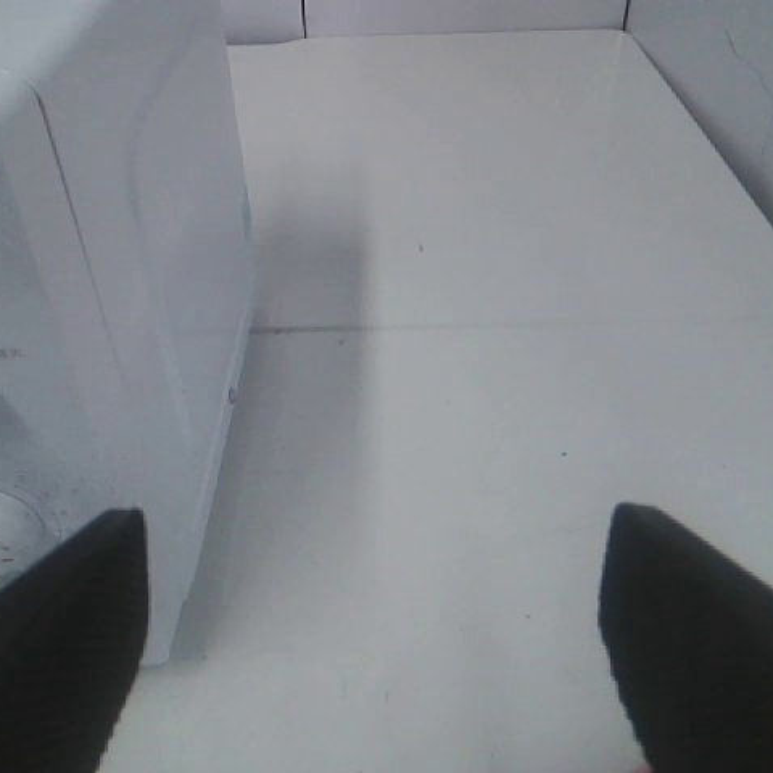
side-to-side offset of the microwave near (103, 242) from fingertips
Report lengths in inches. left: 3.3
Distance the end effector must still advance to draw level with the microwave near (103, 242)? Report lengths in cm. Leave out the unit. 15.8
